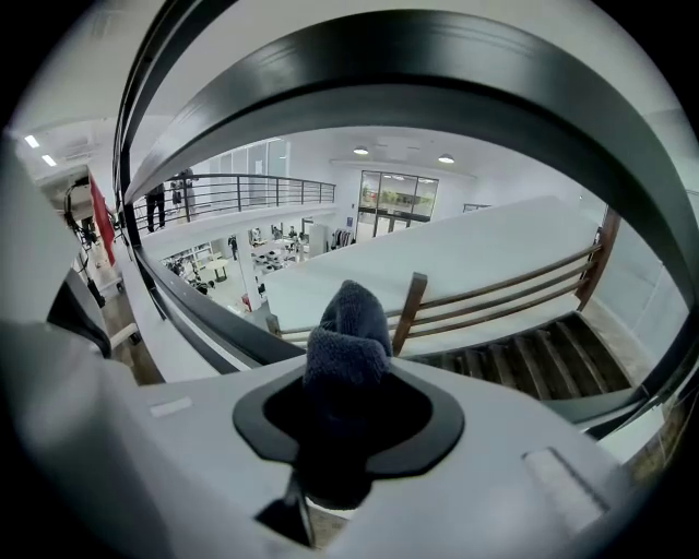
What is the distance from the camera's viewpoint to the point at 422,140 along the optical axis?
176.02 inches

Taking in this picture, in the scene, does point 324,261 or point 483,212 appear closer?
point 483,212

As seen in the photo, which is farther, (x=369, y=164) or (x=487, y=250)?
(x=369, y=164)

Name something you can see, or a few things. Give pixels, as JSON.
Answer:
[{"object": "dark blue cloth", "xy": [348, 326]}]

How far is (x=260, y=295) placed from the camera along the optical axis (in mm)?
4572

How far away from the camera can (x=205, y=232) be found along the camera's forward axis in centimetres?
246.5

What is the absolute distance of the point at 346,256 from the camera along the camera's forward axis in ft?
5.696

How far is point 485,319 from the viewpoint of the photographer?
4.522 feet

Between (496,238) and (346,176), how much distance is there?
737.3 centimetres

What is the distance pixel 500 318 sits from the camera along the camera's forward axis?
51.71 inches

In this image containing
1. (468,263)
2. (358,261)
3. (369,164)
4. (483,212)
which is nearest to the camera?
(483,212)

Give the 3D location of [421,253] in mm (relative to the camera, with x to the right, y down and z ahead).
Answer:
(627, -198, 1447)

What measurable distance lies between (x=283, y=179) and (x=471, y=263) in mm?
5019

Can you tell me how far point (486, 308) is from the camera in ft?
4.383

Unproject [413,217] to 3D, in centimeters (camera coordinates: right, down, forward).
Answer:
(276.5, -262.9, 707.1)

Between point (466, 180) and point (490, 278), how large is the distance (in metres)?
6.700

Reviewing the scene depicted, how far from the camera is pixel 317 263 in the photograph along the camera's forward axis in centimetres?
191.3

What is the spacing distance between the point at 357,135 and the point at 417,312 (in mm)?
6544
